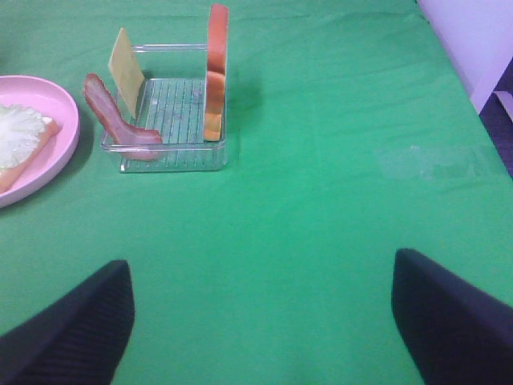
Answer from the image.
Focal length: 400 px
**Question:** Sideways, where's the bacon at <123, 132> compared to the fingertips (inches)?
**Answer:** Close to 5.6 in to the left.

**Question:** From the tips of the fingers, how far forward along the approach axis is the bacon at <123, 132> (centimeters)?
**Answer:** Around 34.0 cm to go.

